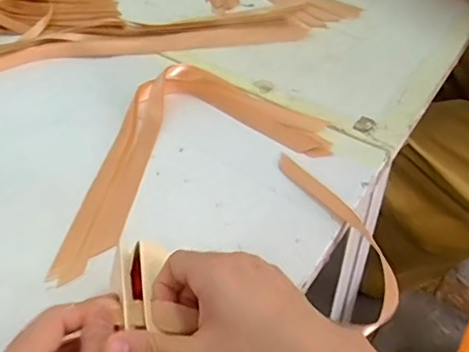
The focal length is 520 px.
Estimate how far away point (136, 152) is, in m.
0.556
